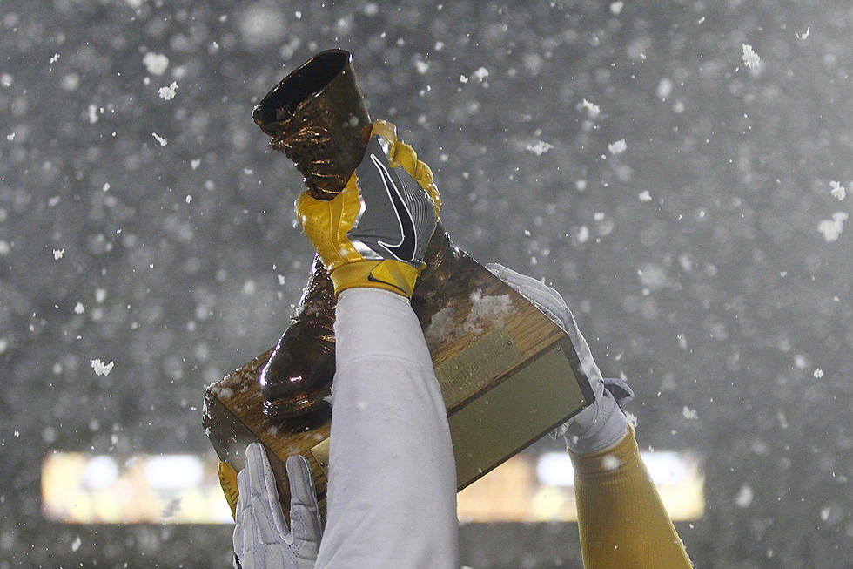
The range from the camera to the yellow football glove at 376,218 is 921 mm.
The distance from the camera to the surface at 442,480 comes out to 805 mm.
The wooden trophy base sits 968 mm from the camera.
From where the picture was taken, the white football glove at 585,355 is about 1070 mm away.
Measured from the camera, the farther of the surface at 601,421 and the surface at 332,156 is the surface at 601,421.
Along the camera's viewing axis, the bronze boot trophy at 446,301 is 1038 mm out.
